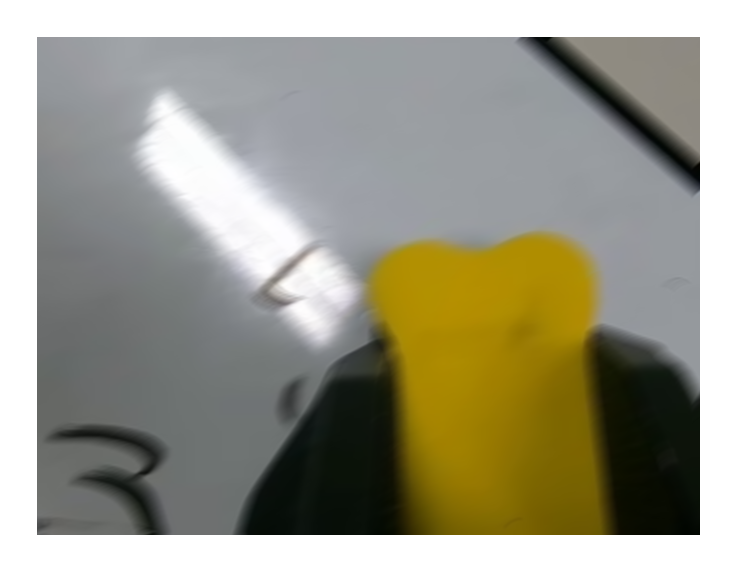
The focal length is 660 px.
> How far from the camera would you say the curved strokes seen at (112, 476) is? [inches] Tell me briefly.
4in from the camera.
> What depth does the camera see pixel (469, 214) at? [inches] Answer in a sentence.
It's 5in away.
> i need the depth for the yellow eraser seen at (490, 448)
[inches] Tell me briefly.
Somewhere near 3in.
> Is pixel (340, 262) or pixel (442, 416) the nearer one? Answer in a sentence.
It looks like pixel (442, 416) is nearer.
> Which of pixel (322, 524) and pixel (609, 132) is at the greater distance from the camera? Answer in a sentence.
Pixel (609, 132) is deeper.
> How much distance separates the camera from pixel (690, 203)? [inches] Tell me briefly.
5in or so.
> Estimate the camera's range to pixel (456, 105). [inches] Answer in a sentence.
It's 5in away.
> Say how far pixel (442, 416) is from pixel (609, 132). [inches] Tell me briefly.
Just about 3in.
